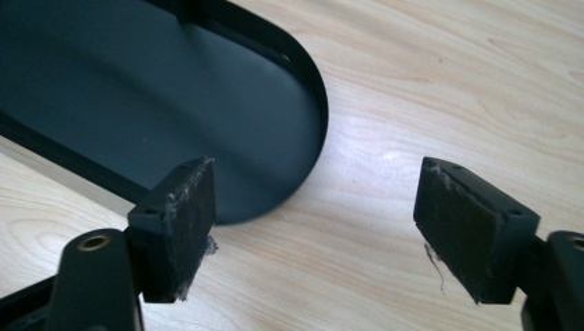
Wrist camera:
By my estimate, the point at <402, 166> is 230 millimeters from the camera.
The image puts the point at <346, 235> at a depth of 215 millimeters.
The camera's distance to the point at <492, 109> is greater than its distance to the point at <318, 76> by 34 millimeters.
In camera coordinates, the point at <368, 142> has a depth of 233 millimeters.
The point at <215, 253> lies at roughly 206 millimeters from the camera.
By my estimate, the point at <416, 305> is 207 millimeters from the camera.
